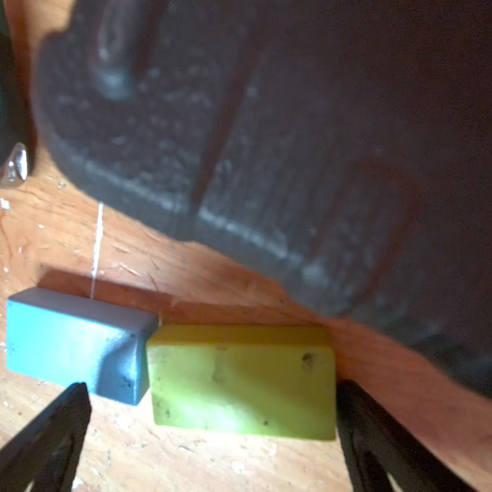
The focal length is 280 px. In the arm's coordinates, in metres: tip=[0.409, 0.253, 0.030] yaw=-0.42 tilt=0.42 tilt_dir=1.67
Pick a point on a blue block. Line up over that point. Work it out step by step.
Blue block: at (66, 335)
Where the gripper would land: (215, 397)
Error right in the image ≈ -0.057 m
Error up in the image ≈ 0.016 m
Image right, in the arm's axes = (cos(yaw), sin(yaw)) = (cos(-0.42), sin(-0.42)) = (0.913, -0.408)
Image up, in the arm's axes = (-sin(yaw), cos(yaw)) = (0.408, 0.913)
Move = error right · image right + error up · image up = -0.057 · (0.913, -0.408) + 0.016 · (0.408, 0.913) = (-0.046, 0.038) m
Goal = tip + move = (0.409, 0.253) + (-0.046, 0.038) = (0.363, 0.291) m
Distance to move = √((-0.046)² + 0.038²) = 0.060 m
Lined up before the move (within 0.02 m)? 0.060 ≥ 0.02, so no
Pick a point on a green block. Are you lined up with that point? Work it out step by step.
Green block: at (240, 383)
Where the gripper would land: (215, 397)
Error right in the image ≈ 0.008 m
Error up in the image ≈ 0.006 m
Image right, in the arm's axes = (cos(yaw), sin(yaw)) = (cos(-0.42), sin(-0.42)) = (0.913, -0.408)
Image up, in the arm's axes = (-sin(yaw), cos(yaw)) = (0.408, 0.913)
Move = error right · image right + error up · image up = 0.008 · (0.913, -0.408) + 0.006 · (0.408, 0.913) = (0.010, 0.002) m
Goal = tip + move = (0.409, 0.253) + (0.010, 0.002) = (0.419, 0.255) m
Distance to move = √(0.010² + 0.002²) = 0.010 m
Lined up (within 0.02 m)? 0.010 < 0.02, so yes
